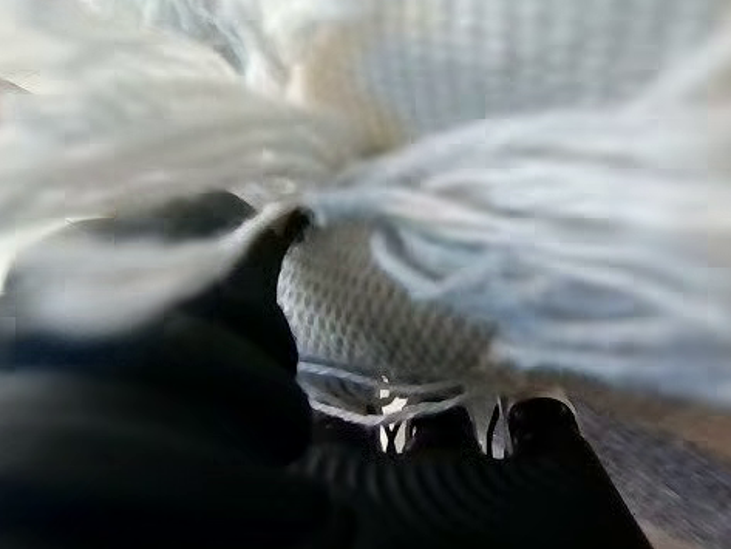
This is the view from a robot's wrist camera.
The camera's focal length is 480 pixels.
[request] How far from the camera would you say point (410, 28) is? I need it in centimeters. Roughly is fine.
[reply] Close to 8 cm.
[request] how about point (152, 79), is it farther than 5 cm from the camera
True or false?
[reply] true
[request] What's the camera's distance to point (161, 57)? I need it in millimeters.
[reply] 102 mm.
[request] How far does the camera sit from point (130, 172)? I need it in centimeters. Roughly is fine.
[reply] 10 cm, roughly.
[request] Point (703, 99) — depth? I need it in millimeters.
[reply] Roughly 61 mm.
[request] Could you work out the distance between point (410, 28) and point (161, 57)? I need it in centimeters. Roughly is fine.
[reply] Around 6 cm, point to point.
